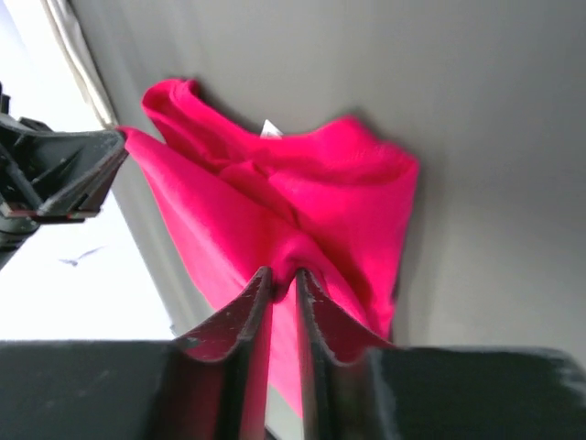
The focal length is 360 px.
Need the closer of the point at 145,252 and the point at 499,237 to the camera.
Answer:
point at 499,237
Need the closer of the point at 128,72 and the point at 58,175 to the camera.
Answer:
point at 58,175
Need the closer of the point at 564,318 and the point at 171,106 to the camera.
Answer:
point at 564,318
depth from camera for the point at 377,142
I need it in centimetres. Leave out the unit.
Answer:
15.3
